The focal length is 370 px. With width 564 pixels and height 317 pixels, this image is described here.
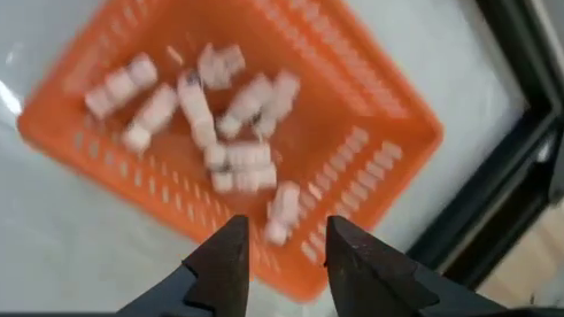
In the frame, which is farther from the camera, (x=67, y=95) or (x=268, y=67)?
(x=268, y=67)

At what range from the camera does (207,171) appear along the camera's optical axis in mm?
200

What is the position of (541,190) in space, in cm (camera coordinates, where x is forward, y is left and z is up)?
(31.2, -21.1, -2.6)

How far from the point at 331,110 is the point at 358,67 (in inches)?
1.86

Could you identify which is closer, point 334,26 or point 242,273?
point 242,273

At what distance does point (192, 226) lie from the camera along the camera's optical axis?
15.8 cm

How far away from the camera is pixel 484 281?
319 millimetres

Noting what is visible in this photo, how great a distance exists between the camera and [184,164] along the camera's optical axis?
195 millimetres

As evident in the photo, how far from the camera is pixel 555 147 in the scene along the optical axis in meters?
0.300

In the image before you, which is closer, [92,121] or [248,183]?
[92,121]

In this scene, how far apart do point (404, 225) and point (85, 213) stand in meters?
0.217

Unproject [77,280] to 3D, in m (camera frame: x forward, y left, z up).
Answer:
(0.194, 0.112, -0.067)

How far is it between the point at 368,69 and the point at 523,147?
0.619 feet

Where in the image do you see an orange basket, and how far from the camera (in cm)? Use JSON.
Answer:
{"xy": [239, 118], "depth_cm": 19.2}

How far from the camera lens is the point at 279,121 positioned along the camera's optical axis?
213 millimetres

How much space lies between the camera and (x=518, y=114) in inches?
11.85

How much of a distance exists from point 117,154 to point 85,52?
45 millimetres

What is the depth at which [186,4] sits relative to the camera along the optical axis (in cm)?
17.7
